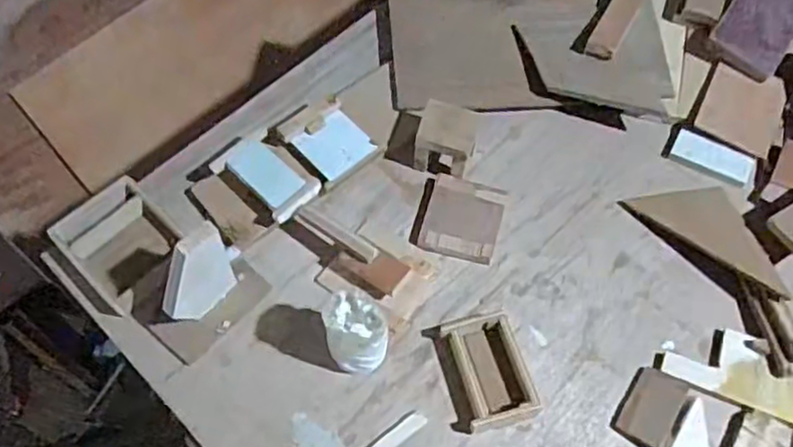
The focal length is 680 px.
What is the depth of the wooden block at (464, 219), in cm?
84.1
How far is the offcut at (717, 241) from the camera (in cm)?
82.4
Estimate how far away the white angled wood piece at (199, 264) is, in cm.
73.1
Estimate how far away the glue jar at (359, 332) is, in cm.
71.8
